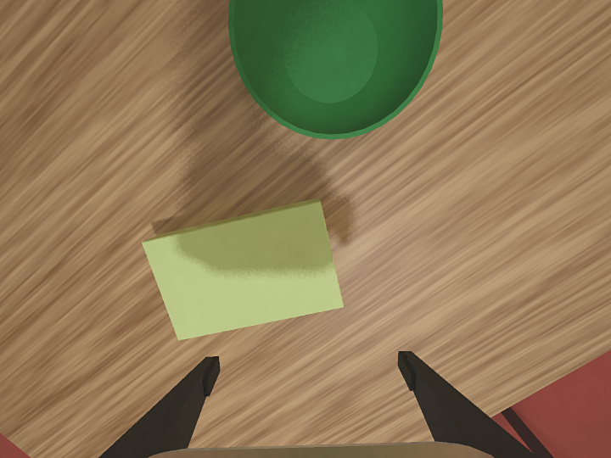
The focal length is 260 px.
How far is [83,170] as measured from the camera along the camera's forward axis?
0.20 metres

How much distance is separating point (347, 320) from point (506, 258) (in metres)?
0.14

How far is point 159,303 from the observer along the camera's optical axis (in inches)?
8.80

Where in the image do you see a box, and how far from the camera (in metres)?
(246, 270), 0.187 metres

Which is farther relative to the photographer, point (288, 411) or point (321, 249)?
point (288, 411)

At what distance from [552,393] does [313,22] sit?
1.89 m

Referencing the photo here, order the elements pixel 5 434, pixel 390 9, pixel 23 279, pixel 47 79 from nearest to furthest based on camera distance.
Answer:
pixel 390 9, pixel 47 79, pixel 23 279, pixel 5 434

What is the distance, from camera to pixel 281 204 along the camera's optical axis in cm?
20.4

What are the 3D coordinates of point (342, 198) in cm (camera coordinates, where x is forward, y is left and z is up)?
(20.2, -2.9, 2.3)

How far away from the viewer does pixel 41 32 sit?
18.1 centimetres

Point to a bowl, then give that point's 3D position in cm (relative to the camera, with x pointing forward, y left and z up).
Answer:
[334, 59], at (17.8, -2.0, 11.6)

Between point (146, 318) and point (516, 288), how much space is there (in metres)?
0.31

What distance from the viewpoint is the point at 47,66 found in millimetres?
186

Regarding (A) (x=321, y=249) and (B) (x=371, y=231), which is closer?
(A) (x=321, y=249)

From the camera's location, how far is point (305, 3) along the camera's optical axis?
171mm

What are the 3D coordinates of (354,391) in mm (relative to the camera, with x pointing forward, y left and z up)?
(239, -45, -149)

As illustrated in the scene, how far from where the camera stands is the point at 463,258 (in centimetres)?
21.1

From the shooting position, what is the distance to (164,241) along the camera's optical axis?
18.3 centimetres

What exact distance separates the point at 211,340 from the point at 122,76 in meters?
0.22
